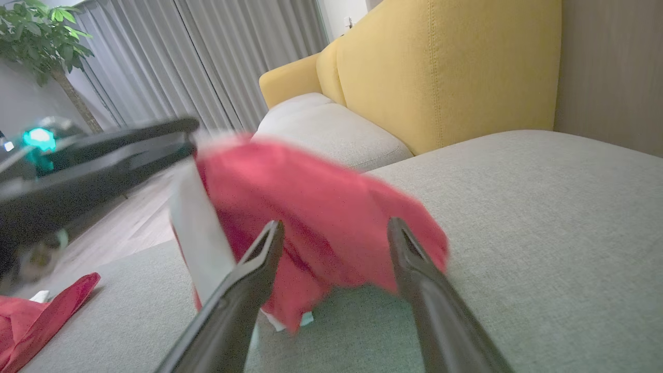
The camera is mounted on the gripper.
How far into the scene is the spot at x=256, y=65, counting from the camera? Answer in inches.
Seen from the camera, the spot at x=256, y=65 lies at a depth of 126.6 in.
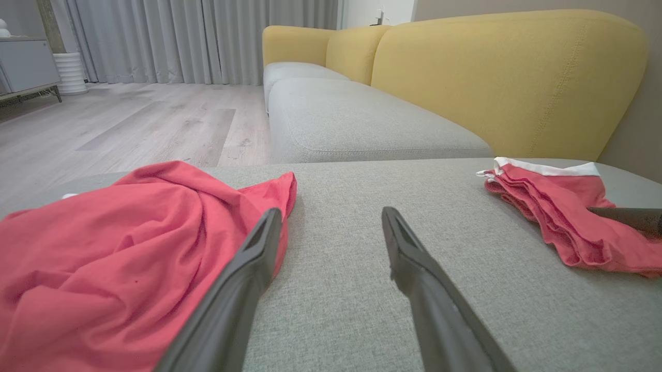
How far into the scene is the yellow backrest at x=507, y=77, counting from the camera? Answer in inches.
Seen from the camera, the yellow backrest at x=507, y=77 lies at a depth of 26.4 in.
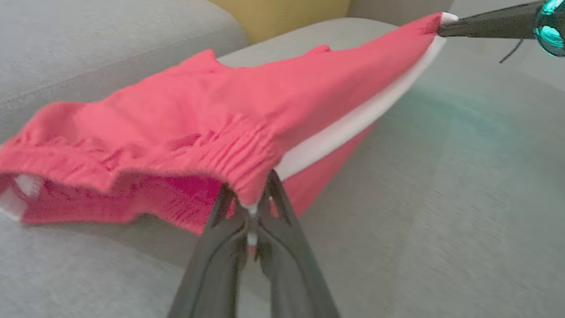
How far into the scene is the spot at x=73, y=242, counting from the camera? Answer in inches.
Seen from the camera, the spot at x=73, y=242 lies at a depth of 6.8 in.
